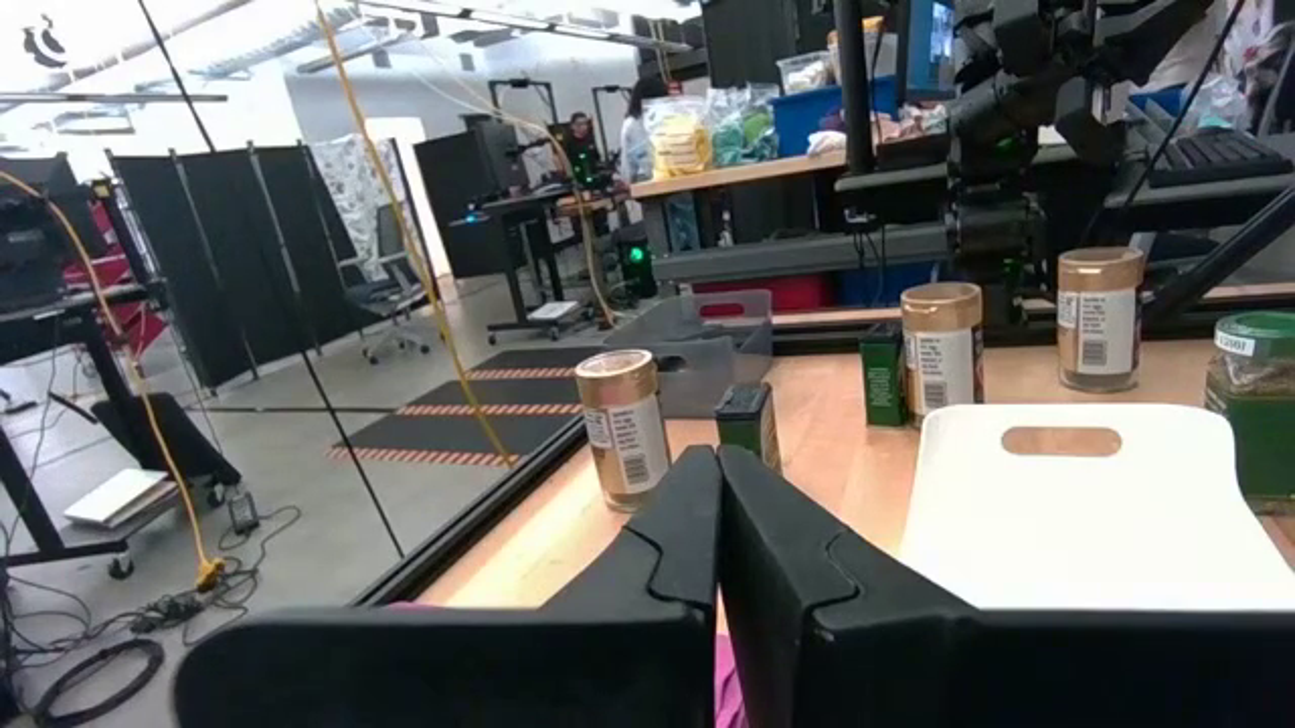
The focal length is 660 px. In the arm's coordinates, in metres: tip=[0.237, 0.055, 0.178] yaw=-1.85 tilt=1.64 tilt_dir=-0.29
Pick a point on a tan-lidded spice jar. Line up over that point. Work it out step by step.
Tan-lidded spice jar: pixel (941, 306)
Spot straight below the gripper: below the image
Error right in the image ≈ 0.192 m
Error up in the image ≈ 0.382 m
Image right, in the arm's axes = (cos(yaw), sin(yaw)) = (cos(-1.85), sin(-1.85)) = (-0.276, -0.961)
Image up, in the arm's axes = (-sin(yaw), cos(yaw)) = (0.961, -0.276)
Move = error right × image right + error up × image up = 0.192 × (-0.276, -0.961) + 0.382 × (0.961, -0.276) = (0.314, -0.290) m
Goal = tip + move = (0.237, 0.055) + (0.314, -0.290) = (0.551, -0.235) m
Length of the move = √(0.314² + (-0.290)²) = 0.427 m
Lined up to begin with (within 0.02 m)? 0.427 ≥ 0.02, so no
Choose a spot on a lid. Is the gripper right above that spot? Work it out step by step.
Lid: pixel (1251, 334)
Spot straight below the gripper: below the image
Error right in the image ≈ 0.292 m
Error up in the image ≈ 0.233 m
Image right, in the arm's axes = (cos(yaw), sin(yaw)) = (cos(-1.85), sin(-1.85)) = (-0.276, -0.961)
Image up, in the arm's axes = (-sin(yaw), cos(yaw)) = (0.961, -0.276)
Move = error right × image right + error up × image up = 0.292 × (-0.276, -0.961) + 0.233 × (0.961, -0.276) = (0.143, -0.345) m
Goal = tip + move = (0.237, 0.055) + (0.143, -0.345) = (0.380, -0.290) m
Length of the move = √(0.143² + (-0.345)²) = 0.373 m
Lined up (within 0.02 m)? 0.373 ≥ 0.02, so no
